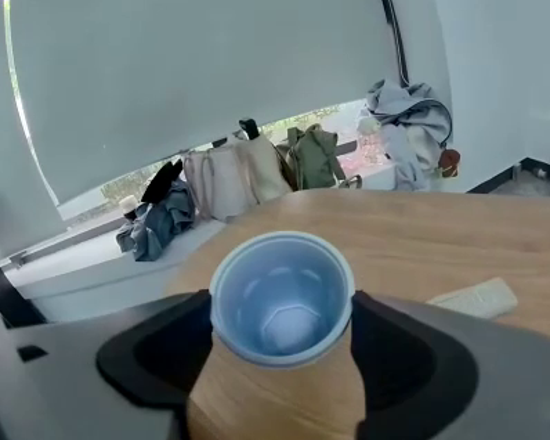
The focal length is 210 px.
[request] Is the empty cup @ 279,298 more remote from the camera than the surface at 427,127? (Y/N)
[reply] N
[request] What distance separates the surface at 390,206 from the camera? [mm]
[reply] 384
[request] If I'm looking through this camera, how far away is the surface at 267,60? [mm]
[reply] 652
